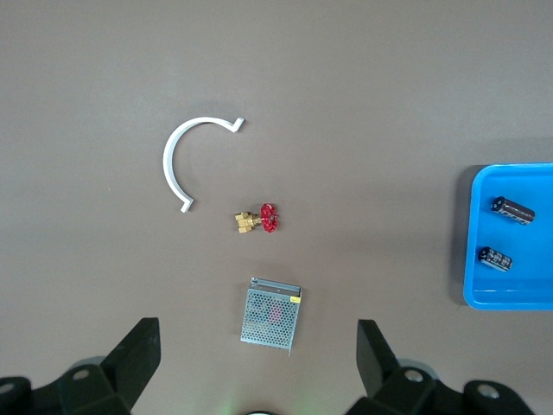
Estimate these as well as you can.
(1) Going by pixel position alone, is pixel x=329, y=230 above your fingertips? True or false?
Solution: true
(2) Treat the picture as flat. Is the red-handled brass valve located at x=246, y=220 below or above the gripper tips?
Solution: above
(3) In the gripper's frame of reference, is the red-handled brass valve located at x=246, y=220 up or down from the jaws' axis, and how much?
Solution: 7 mm up
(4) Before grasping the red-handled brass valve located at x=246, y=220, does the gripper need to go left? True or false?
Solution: true
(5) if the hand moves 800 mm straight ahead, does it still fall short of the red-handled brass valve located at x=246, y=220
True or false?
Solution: false
